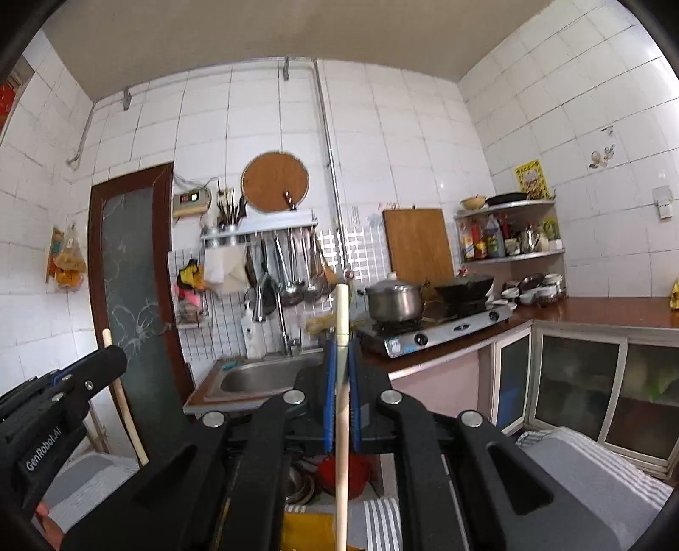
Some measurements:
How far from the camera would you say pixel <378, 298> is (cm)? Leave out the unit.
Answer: 107.2
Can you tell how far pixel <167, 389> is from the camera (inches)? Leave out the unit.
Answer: 44.9
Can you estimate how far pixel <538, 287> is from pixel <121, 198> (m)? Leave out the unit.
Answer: 2.595
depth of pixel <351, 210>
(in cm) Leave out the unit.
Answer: 141.9
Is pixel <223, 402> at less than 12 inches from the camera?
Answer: no
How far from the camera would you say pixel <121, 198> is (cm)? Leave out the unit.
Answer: 110.1
